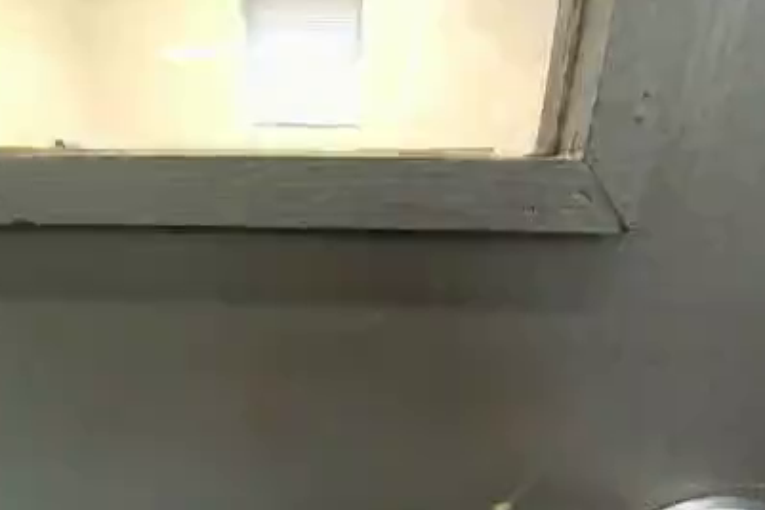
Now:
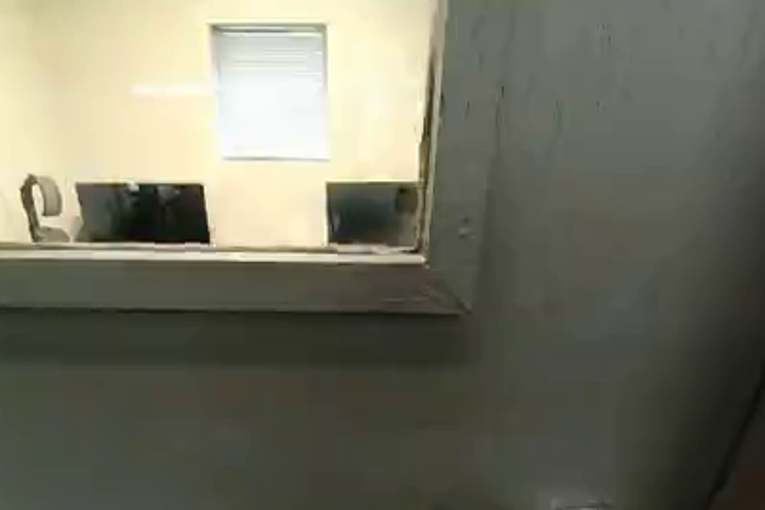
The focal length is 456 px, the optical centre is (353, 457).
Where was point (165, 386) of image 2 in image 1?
[213, 332]
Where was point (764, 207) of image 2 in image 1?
out of view
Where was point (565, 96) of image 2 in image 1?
out of view
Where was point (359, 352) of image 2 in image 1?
[467, 289]
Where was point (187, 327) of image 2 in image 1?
[246, 253]
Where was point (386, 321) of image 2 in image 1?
[508, 247]
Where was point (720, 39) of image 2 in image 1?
out of view
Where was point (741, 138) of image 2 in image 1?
out of view
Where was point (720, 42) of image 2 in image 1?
out of view
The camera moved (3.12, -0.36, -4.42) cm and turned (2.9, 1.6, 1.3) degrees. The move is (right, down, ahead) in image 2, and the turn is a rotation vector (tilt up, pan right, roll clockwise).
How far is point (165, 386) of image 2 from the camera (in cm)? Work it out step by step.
Match in image 1: (213, 332)
Lens distortion: small
With the camera's turn undone = (213, 332) rotated by (-2.9, -1.6, -1.3) degrees = (198, 359)
Disparity in x = 198 − 165 = 33 px
Pixels from centre = 198 − 353 = -155 px
Depth = (focal length × move right − pixels from centre × move ahead) / disparity = (456 × 3.12 − (-155) × (-4.42)) / 33 = (1422.72 − 685.1) / 33 = 737.62 / 33 = 22.4 cm
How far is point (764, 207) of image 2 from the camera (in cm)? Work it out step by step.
Match in image 1: out of view, so can't triangulate
Depth by eye ≈ 17.2 cm
